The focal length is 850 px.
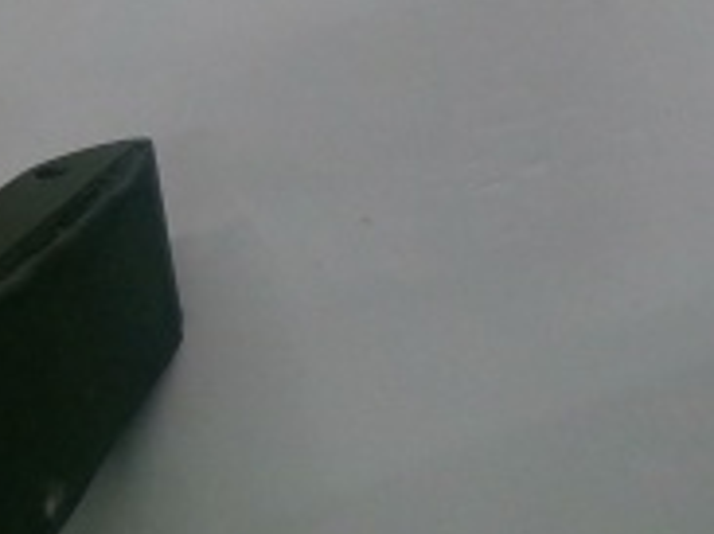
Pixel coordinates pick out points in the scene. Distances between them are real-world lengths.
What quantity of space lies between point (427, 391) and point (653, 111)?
0.050 m

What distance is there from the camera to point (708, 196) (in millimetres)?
107

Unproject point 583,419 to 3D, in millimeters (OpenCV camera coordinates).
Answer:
(28, 19, 102)

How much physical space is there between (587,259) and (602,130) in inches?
0.75

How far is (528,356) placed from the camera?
106 mm

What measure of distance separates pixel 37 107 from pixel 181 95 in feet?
0.068

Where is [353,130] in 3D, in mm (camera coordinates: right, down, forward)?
(0, -19, 120)

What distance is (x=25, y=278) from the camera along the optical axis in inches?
2.92

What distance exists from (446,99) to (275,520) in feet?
0.194

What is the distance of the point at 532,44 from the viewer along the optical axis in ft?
0.392

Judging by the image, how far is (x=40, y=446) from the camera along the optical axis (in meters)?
0.077

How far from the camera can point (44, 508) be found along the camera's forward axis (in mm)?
78

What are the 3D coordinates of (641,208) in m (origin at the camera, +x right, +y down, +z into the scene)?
(0.038, -0.008, 0.109)

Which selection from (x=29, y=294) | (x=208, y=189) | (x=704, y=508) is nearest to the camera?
(x=29, y=294)

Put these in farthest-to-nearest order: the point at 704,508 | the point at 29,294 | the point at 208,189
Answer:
1. the point at 208,189
2. the point at 704,508
3. the point at 29,294

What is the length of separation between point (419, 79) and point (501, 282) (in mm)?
33

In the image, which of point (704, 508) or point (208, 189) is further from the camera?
point (208, 189)

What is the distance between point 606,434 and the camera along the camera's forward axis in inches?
3.99

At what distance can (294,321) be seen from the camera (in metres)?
0.113

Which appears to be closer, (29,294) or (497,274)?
(29,294)

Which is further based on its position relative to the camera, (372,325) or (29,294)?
(372,325)

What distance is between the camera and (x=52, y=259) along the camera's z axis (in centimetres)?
7.7

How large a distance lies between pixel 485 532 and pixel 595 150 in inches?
2.02
